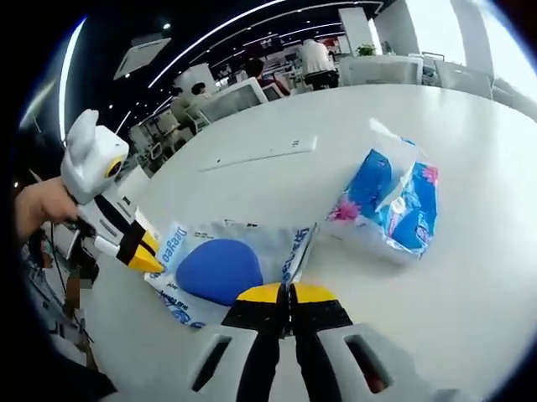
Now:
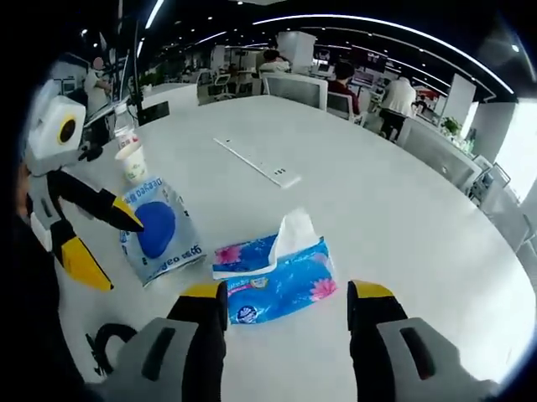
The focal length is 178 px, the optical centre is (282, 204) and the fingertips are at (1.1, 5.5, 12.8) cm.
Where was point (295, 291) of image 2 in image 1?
[422, 189]
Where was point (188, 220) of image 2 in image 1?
[261, 228]
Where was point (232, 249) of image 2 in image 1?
[342, 205]
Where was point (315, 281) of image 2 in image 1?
[422, 174]
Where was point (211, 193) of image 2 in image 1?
[253, 196]
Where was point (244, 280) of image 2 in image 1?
[388, 213]
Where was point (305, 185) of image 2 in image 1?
[325, 138]
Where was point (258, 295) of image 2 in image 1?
[409, 215]
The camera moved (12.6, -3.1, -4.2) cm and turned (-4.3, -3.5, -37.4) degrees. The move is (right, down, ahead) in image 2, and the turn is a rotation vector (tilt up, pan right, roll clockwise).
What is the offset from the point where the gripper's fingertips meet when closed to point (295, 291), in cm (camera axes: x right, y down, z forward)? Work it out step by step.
Same point in image 1: (422, 189)
Lens distortion: too large to triangulate
Estimated depth ≈ 18.5 cm
Right of the camera ≈ 1.5 cm
Down from the camera ≈ 9.9 cm
Offset = (right, down, depth) − fingertips = (1.5, 9.9, 18.5) − (1.1, 5.5, 12.8) = (0.4, 4.4, 5.7) cm
Is that point where the fingertips would close? no
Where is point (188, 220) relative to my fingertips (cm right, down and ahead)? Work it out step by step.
Same point in image 1: (261, 228)
Lens distortion: too large to triangulate
Estimated depth ≈ 24.5 cm
Right of the camera ≈ -14.5 cm
Down from the camera ≈ 2.6 cm
Offset = (right, down, depth) − fingertips = (-14.5, 2.6, 24.5) − (1.1, 5.5, 12.8) = (-15.6, -2.9, 11.7) cm
Is that point where the fingertips would close? no
